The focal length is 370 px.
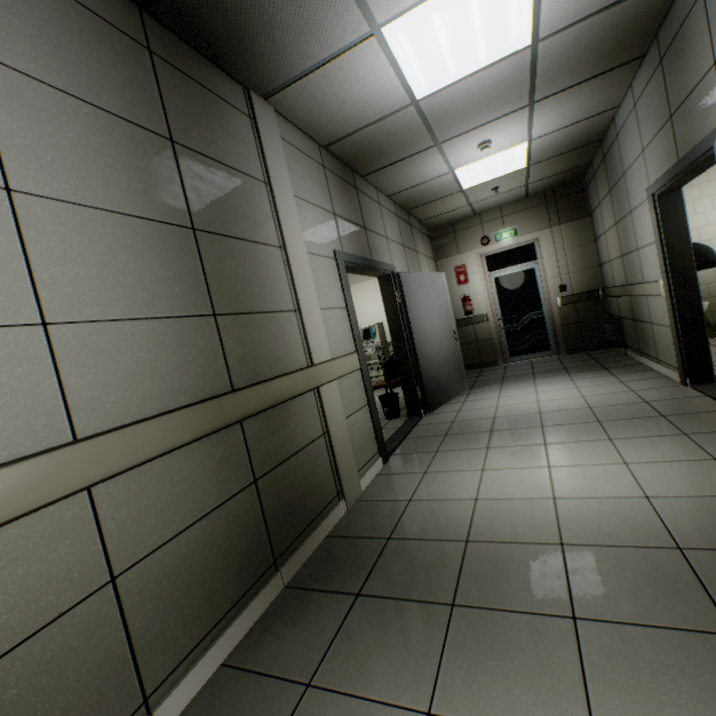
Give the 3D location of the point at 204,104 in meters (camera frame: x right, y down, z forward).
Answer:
(-0.96, -1.59, 2.28)

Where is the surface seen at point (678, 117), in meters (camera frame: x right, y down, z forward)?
(2.71, -2.03, 3.08)

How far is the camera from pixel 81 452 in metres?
1.31

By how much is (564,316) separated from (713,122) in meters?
5.19

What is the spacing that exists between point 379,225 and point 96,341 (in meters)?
4.16

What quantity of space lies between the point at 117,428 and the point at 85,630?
0.69m

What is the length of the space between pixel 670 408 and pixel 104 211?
4.62 m

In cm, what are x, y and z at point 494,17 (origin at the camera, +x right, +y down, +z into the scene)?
(96, -239, 255)

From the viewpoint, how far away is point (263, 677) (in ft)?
5.14

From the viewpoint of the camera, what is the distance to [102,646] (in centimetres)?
131

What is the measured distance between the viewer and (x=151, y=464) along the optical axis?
1584 millimetres

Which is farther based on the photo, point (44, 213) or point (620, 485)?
point (620, 485)

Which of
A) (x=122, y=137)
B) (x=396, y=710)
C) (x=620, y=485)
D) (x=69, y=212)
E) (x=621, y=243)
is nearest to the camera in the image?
(x=396, y=710)

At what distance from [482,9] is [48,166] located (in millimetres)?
2801

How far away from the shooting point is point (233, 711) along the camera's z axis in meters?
1.44

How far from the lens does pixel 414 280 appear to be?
5.38 m

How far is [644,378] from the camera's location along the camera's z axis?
466 centimetres

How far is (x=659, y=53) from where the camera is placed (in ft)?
10.4

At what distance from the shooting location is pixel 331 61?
262 centimetres

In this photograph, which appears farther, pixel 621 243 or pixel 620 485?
pixel 621 243

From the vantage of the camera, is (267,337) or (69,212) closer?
(69,212)

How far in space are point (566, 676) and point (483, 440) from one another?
8.28ft

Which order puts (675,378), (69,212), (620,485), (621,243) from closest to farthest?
(69,212), (620,485), (675,378), (621,243)
